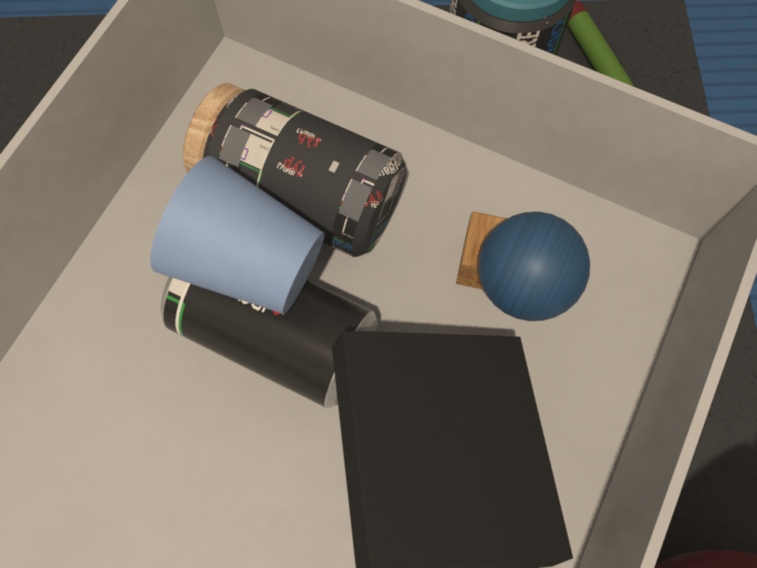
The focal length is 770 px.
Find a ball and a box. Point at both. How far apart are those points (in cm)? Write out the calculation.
Ball: pixel (534, 266), depth ≈ 42.9 cm
Box: pixel (445, 453), depth ≈ 40.9 cm
Difference in the image plane ≈ 11.2 cm
Depth difference = 42.9 - 40.9 = 2.0 cm
Distance = √(difference in the image plane² + depth difference²) = √(11.2² + 2.0²) = 11.4 cm
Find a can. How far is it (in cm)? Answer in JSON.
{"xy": [270, 333], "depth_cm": 45.3}
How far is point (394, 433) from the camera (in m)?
0.405
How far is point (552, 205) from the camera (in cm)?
55.3
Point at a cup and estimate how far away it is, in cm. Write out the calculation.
Position in the image: (234, 239)
Edge pixels: (213, 290), (262, 190)
Apparent span = √((262 - 213)² + (290 - 190)²) = 111 px
Real span ≈ 6.1 cm
Distance from the camera = focal length × real span / apparent span = 770 × 6.1 / 111 = 42.3 cm
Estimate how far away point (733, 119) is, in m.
1.578
